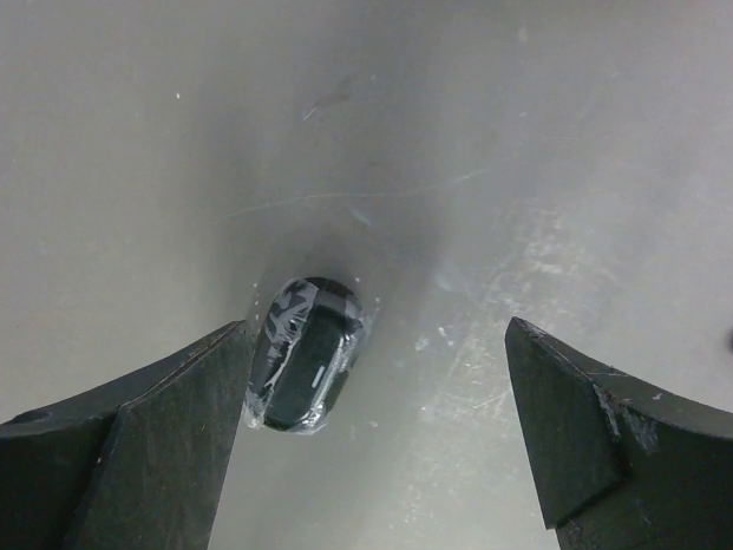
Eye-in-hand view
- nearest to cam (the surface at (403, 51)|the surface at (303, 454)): surface at (403, 51)
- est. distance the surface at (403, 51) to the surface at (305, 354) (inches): 4.7
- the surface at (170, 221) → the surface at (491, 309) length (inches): 5.4
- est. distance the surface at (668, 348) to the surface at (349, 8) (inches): 7.6
